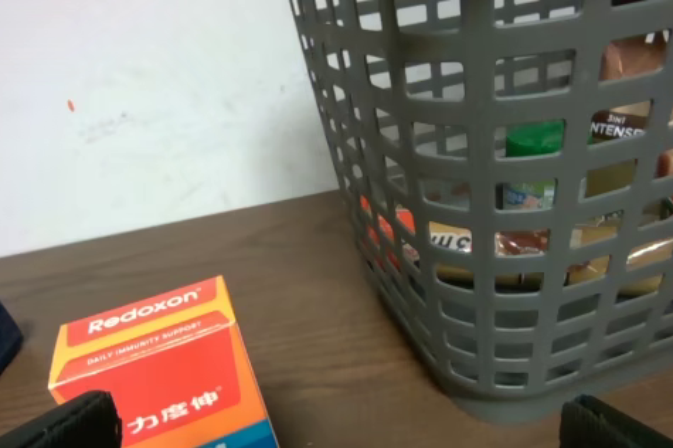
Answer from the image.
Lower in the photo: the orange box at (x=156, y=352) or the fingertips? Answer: The fingertips
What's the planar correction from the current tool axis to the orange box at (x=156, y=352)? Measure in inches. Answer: 2.6 inches to the left; 1.3 inches down
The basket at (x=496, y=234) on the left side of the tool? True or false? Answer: False
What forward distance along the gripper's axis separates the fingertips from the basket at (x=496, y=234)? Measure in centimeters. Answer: 10.3 centimeters
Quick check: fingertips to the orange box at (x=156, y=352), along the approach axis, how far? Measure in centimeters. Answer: 6.4 centimeters
